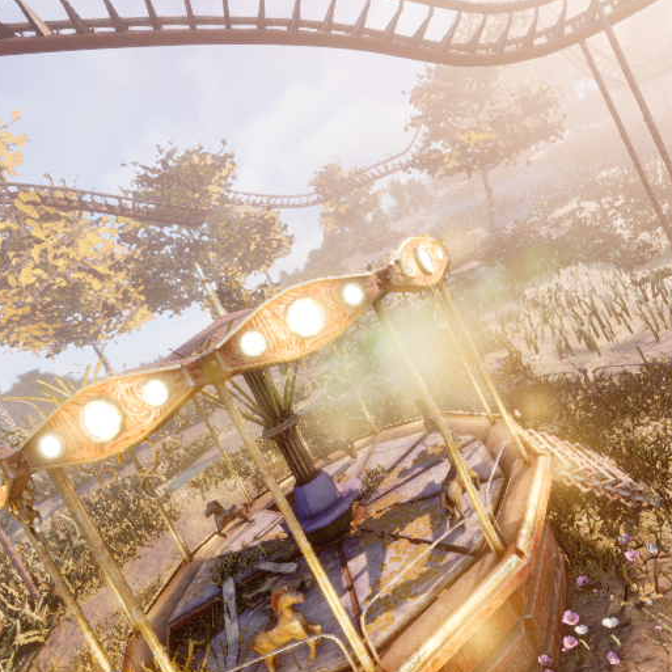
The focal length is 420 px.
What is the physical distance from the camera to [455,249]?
119ft

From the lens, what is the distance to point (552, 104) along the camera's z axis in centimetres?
2871

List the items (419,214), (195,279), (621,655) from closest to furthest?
(621,655) → (195,279) → (419,214)

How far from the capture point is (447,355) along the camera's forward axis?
18959 mm

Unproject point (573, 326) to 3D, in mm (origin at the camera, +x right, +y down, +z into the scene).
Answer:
(7732, -301, 13424)

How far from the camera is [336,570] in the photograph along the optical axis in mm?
6458

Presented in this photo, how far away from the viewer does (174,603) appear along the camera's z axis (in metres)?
8.03

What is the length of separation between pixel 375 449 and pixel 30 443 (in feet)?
25.6

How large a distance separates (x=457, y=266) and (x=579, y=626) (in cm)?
3065

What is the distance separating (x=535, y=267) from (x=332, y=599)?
80.1 ft

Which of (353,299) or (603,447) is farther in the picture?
(603,447)

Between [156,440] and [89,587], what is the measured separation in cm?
1799

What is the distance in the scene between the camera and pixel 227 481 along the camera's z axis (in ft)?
49.9

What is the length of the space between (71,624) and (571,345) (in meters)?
16.3

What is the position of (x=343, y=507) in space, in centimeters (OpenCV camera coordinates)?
(14, 292, 718)

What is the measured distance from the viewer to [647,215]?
77.6ft

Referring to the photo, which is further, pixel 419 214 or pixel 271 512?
pixel 419 214

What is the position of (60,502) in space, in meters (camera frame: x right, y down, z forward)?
(-16.62, 10.06, 26.01)

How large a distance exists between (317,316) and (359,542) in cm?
455

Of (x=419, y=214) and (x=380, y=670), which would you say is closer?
(x=380, y=670)

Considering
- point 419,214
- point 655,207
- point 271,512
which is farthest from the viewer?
point 419,214

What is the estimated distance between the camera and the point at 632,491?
21.1 ft

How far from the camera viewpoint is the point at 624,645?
16.5 feet
